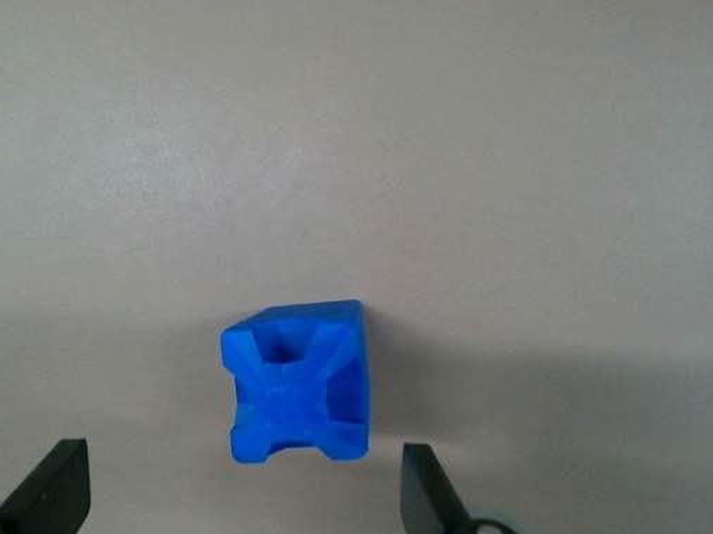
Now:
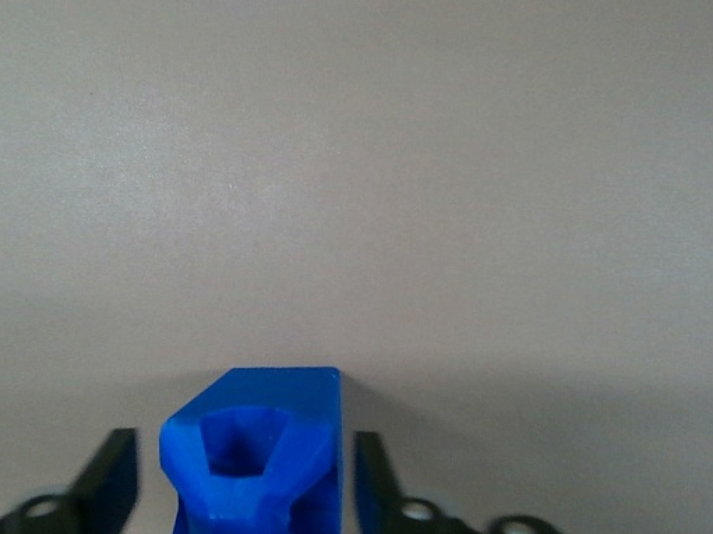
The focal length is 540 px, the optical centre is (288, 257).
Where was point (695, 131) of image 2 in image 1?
[659, 73]
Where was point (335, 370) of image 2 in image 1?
[357, 301]
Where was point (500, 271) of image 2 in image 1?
[494, 207]
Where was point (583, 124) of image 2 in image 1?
[560, 75]
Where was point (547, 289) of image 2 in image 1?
[536, 220]
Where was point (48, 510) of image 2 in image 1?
on the gripper
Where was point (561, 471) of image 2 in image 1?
[558, 376]
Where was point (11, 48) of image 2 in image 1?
[62, 49]
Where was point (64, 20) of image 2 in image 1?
[105, 21]
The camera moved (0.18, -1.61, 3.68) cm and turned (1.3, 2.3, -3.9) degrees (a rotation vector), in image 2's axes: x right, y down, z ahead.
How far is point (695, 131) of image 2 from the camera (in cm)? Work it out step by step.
In image 1: (659, 73)
Lens distortion: small
Without the rotation = (659, 73) rotated by (-1.3, -2.3, 3.9) degrees = (636, 115)
Shift in x = 636 − 695 = -59 px
Pixels from centre = 636 − 288 = 348 px
Depth = (focal length × move right − pixels from centre × move ahead) / shift = (540 × 0.18 − 348 × 3.68) / (-59) = (97.2 − 1280.64) / (-59) = -1183.44 / (-59) = 20.1 cm
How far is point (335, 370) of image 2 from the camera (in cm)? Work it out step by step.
In image 1: (357, 301)
Lens distortion: small
Without the rotation = (357, 301) rotated by (-1.3, -2.3, 3.9) degrees = (332, 317)
Shift in y = 317 − 370 = -53 px
Pixels from centre = 317 − 257 = 60 px
Depth = (focal length × move down − pixels from centre × move ahead) / shift = (540 × (-1.61) − 60 × 3.68) / (-53) = (-869.4 − 220.8) / (-53) = -1090.2 / (-53) = 20.6 cm
